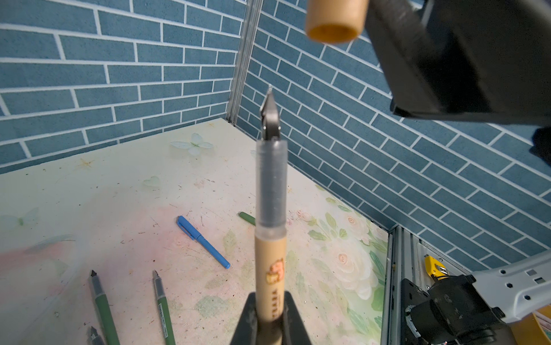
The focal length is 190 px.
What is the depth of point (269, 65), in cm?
63.6
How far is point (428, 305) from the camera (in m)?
0.362
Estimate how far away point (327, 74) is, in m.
0.565
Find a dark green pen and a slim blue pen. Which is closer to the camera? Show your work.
Dark green pen: at (161, 298), depth ≈ 28.2 cm
Slim blue pen: at (184, 224), depth ≈ 37.3 cm
Compare the depths: 28.2 < 37.3
Closer: dark green pen
